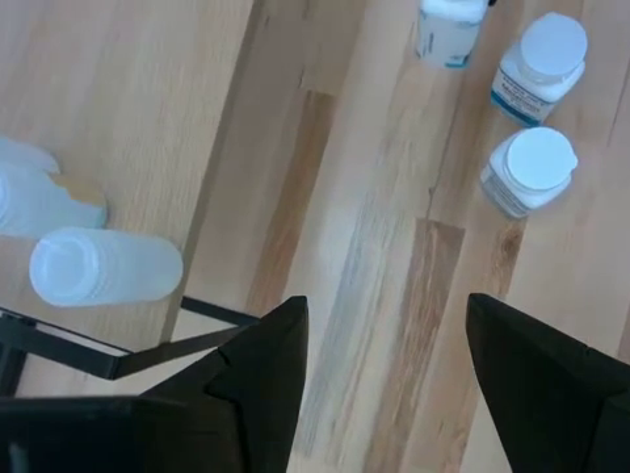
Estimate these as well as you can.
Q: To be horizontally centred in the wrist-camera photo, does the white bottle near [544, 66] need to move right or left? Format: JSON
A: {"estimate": "left"}
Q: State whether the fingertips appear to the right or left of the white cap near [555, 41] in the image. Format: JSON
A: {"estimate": "left"}
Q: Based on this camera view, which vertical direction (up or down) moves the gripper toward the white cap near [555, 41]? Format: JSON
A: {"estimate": "up"}
